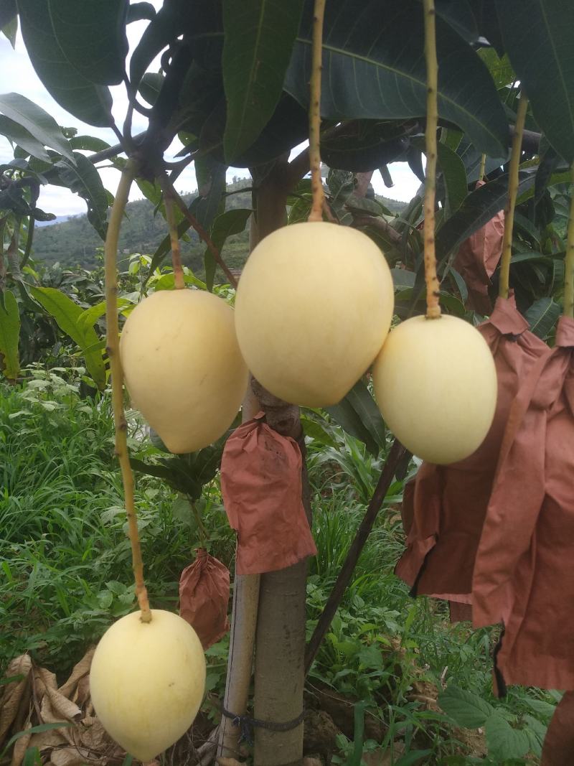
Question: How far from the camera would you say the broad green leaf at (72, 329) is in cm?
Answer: 128.2cm

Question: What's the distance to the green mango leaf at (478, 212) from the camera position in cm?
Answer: 66.9cm

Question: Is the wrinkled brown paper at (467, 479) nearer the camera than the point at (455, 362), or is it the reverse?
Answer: the point at (455, 362)

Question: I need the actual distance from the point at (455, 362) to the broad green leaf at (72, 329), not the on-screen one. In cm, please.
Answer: 88.5cm

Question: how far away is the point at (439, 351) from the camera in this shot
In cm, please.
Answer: 49.4cm

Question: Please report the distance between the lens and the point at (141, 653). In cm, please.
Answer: 57.8cm

